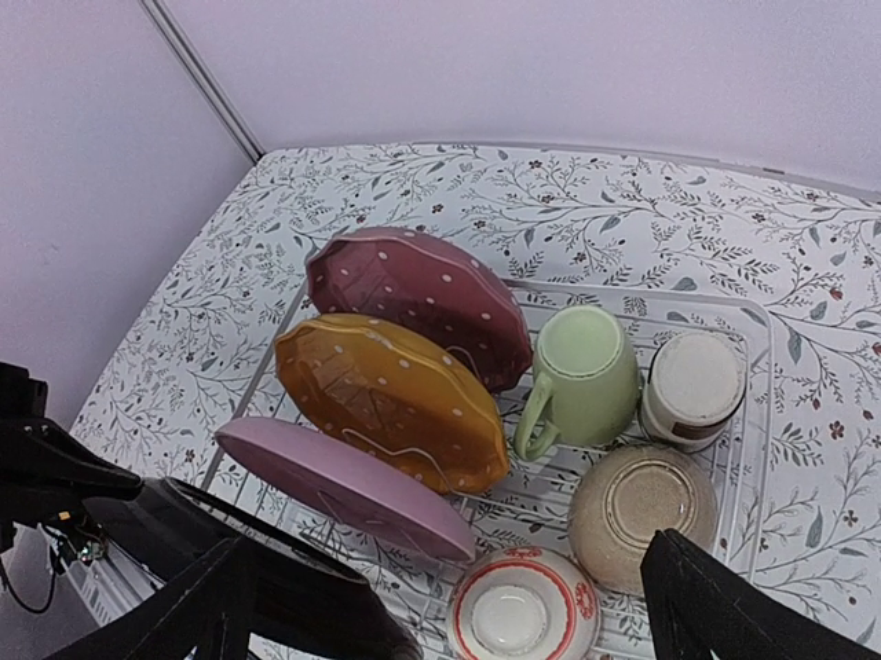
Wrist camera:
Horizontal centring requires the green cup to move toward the left.
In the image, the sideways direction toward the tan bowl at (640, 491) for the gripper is right.
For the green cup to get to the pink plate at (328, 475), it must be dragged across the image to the left.
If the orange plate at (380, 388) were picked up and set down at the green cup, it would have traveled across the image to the right.
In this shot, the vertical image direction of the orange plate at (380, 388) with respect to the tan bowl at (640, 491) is up.
